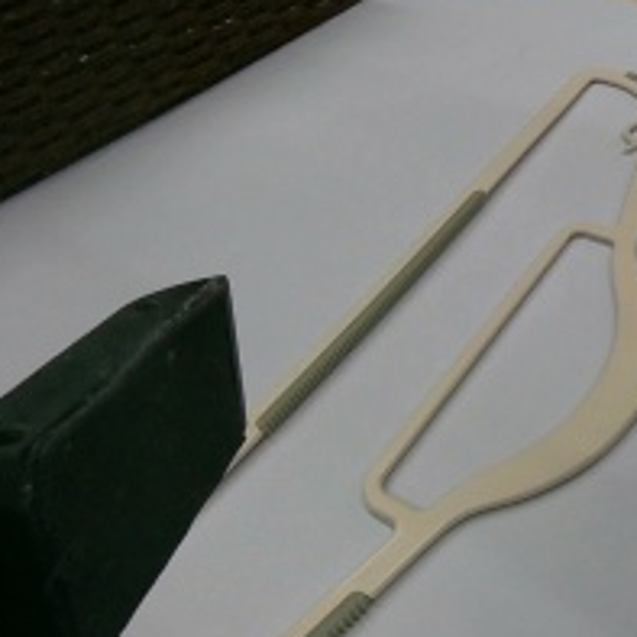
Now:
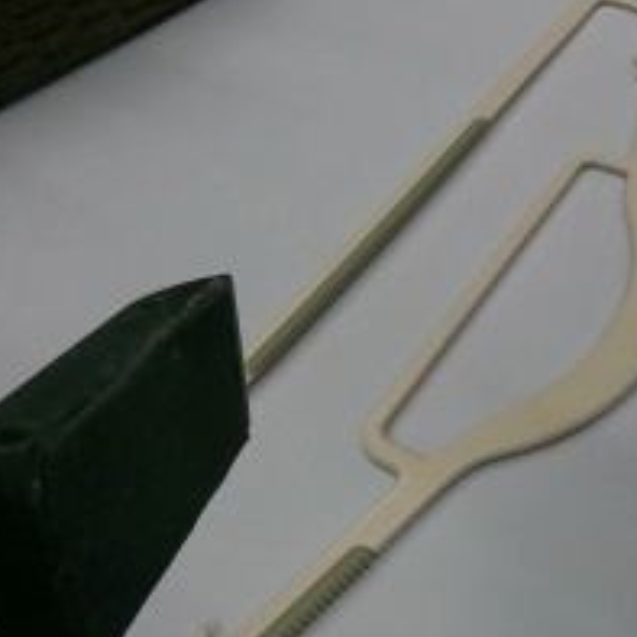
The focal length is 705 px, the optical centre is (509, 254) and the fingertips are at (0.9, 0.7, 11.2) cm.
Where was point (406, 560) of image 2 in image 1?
[400, 605]
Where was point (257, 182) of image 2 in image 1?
[270, 250]
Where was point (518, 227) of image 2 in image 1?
[511, 293]
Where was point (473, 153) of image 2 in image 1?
[471, 223]
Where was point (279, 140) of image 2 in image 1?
[292, 211]
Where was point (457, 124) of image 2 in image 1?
[457, 196]
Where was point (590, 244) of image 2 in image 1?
[577, 308]
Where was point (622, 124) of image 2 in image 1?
[609, 196]
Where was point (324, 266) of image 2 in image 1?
[331, 329]
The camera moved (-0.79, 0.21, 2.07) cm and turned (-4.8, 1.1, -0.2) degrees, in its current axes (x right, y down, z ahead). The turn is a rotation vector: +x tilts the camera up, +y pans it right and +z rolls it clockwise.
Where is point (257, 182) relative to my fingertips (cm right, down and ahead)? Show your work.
Same point in image 1: (270, 250)
Lens distortion: small
Corrected for the turn = (270, 250) rotated by (4.8, -1.1, 0.2) degrees = (254, 190)
Disparity in y = 190 - 182 = 8 px, too small to triangulate
Depth ~ 31.1 cm
Right of the camera = (x - centre x) * depth / focal length = (257 - 509) * 31.1 / 705 = -11.1 cm
Down from the camera = (y - centre y) * depth / focal length = (182 - 254) * 31.1 / 705 = -3.2 cm
From the fingertips = (right, down, depth) - fingertips = (-11.1, -3.2, 31.1) - (0.9, 0.7, 11.2) = (-12.0, -3.9, 19.9) cm
Is that point where the fingertips would close? no
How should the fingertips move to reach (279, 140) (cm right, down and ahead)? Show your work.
Same point in image 1: (292, 211)
Lens distortion: small, but the parallax is too slight for a reliable depth
Depth ~ 33.2 cm
Right of the camera = (x - centre x) * depth / focal length = (279 - 509) * 33.2 / 705 = -10.8 cm
Down from the camera = (y - centre y) * depth / focal length = (140 - 254) * 33.2 / 705 = -5.4 cm
From the fingertips = (right, down, depth) - fingertips = (-10.8, -5.4, 33.2) - (0.9, 0.7, 11.2) = (-11.7, -6.1, 22.0) cm
Is that point where the fingertips would close? no
